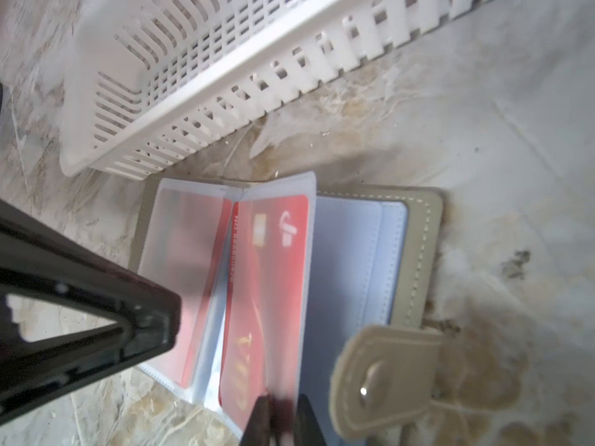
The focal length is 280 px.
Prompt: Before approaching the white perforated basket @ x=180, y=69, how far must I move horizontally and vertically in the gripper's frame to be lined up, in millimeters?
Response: 67 millimeters to the left and 104 millimeters up

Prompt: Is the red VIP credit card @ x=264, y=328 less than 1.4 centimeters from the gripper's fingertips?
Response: Nope

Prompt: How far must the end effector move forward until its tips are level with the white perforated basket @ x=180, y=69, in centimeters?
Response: Roughly 14.7 centimeters

